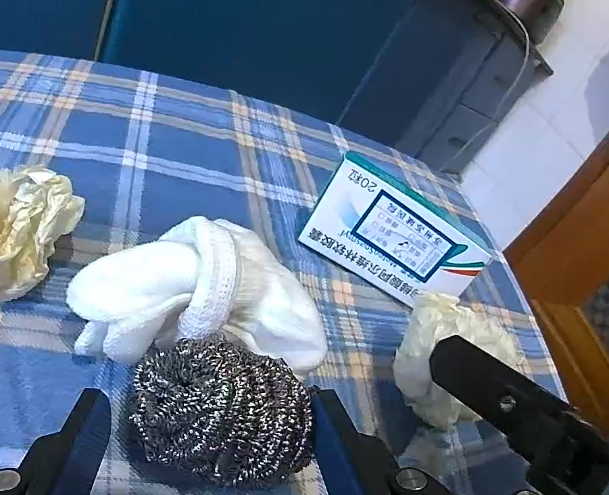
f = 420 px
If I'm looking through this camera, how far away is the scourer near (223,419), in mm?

96

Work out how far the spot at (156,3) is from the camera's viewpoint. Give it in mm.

398

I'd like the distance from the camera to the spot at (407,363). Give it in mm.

153

